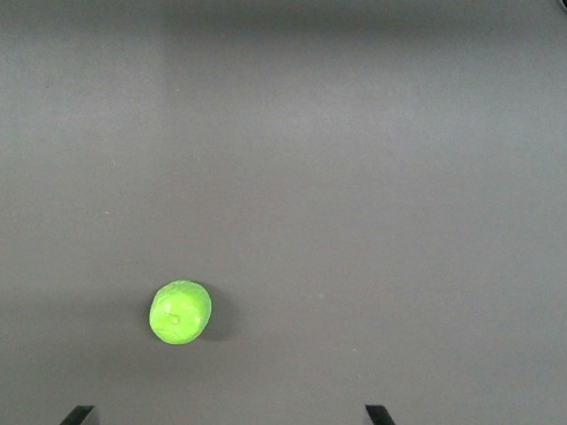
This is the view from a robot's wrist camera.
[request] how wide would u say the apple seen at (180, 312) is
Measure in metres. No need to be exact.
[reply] approx. 0.07 m
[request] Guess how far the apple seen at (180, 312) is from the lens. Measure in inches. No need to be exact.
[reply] approx. 20 in
